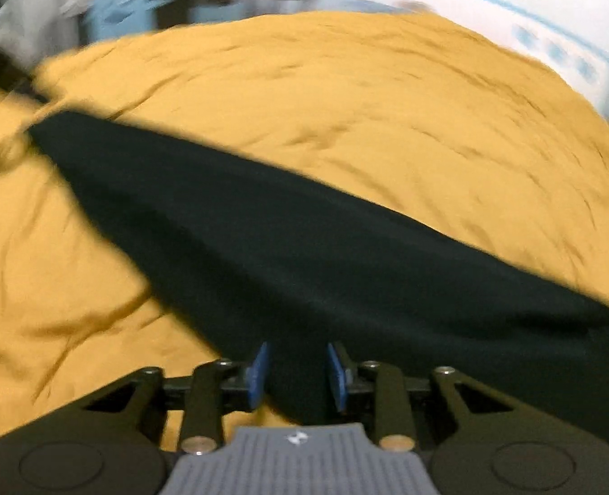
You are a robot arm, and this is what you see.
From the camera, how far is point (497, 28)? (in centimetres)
133.1 centimetres.

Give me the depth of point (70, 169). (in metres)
0.317 metres.

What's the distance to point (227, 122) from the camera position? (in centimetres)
46.1 centimetres.

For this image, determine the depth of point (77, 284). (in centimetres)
20.9 centimetres.

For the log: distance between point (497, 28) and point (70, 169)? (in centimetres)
198.5 centimetres.

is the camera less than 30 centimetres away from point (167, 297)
Yes.

